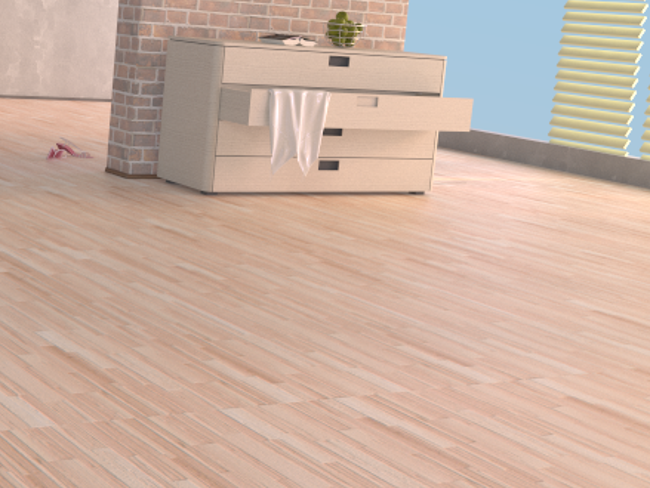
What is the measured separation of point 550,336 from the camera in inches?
133

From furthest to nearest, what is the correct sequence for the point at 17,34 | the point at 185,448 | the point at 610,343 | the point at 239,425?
1. the point at 17,34
2. the point at 610,343
3. the point at 239,425
4. the point at 185,448

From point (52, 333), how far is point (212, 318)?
0.45 metres

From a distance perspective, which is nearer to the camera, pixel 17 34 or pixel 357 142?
pixel 357 142

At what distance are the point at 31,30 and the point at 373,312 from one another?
613 centimetres

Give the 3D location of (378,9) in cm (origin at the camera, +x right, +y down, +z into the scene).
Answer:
(24, -108, 608)

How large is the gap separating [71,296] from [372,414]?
102 centimetres

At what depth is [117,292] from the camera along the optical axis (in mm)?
3352

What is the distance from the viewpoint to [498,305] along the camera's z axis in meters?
3.70

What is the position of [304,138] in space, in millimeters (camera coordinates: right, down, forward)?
(-83, -413, 5143)

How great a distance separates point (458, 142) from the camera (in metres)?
8.10

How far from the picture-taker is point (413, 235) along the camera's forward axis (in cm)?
473

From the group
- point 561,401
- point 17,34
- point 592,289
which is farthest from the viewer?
point 17,34

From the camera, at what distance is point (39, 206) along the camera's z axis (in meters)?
4.55

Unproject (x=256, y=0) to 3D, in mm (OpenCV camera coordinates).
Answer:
(-294, -1057, 5676)

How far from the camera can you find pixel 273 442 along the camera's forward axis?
2.32 metres

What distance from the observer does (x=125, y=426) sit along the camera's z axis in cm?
231

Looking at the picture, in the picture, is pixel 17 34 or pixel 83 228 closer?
pixel 83 228

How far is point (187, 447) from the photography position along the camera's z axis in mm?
2246

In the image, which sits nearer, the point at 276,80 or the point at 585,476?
the point at 585,476

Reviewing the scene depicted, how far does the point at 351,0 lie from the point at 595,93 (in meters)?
1.87

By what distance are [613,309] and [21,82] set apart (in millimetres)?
6061

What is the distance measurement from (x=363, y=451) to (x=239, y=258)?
1707 millimetres
